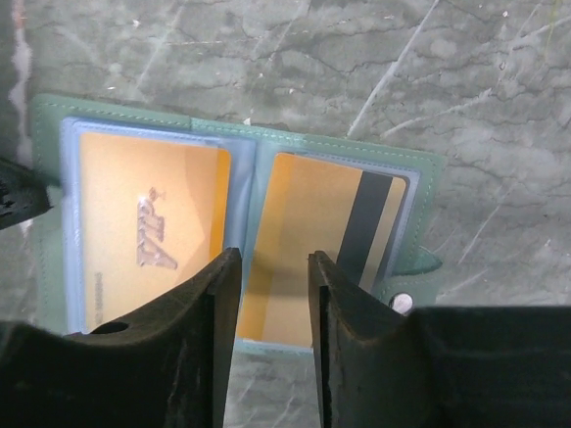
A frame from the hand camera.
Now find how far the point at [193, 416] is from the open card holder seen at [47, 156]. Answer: 11.8 centimetres.
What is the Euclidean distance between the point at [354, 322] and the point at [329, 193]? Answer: 8.8 centimetres.
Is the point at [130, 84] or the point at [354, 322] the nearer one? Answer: The point at [354, 322].
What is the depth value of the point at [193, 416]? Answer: 8.6 centimetres.
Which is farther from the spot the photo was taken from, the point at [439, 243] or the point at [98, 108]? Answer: The point at [439, 243].
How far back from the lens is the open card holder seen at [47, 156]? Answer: 15.0 centimetres.
